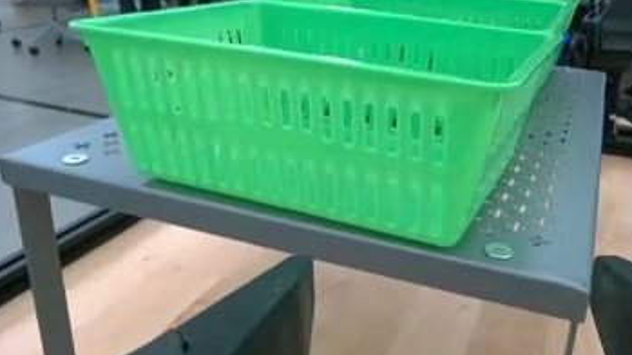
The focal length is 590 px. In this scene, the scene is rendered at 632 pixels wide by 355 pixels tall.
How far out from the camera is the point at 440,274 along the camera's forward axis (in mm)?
182

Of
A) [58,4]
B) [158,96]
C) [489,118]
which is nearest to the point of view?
[489,118]

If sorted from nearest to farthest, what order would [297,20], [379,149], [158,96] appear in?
[379,149], [158,96], [297,20]

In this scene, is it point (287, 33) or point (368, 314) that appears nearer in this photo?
point (287, 33)

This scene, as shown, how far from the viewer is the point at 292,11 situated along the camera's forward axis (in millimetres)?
284

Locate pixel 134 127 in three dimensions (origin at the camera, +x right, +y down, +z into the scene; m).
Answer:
(-0.061, -0.017, 0.214)

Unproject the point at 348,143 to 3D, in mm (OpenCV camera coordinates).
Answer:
(10, -10, 175)

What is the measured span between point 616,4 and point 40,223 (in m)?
0.622

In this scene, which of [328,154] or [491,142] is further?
[328,154]

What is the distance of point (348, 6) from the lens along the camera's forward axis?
37.5 cm

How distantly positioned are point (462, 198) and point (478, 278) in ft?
0.090

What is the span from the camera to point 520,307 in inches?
6.85

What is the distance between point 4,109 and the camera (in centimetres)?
357.4

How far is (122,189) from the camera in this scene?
0.230 meters

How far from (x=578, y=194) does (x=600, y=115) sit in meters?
0.115

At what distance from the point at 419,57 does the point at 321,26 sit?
5.0 centimetres

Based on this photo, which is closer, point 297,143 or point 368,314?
point 297,143

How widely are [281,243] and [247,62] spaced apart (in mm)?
64

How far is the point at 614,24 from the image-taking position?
0.629 m

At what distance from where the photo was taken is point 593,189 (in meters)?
0.222

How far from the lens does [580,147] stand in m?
0.261

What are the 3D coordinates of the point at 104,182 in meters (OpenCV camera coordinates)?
(-0.078, 0.002, 0.233)

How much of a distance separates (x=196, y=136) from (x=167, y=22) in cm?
5.9
